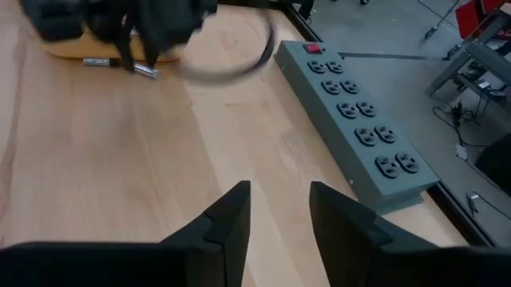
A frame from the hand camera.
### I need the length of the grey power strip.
32.6 centimeters

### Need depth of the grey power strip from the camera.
32.5 centimeters

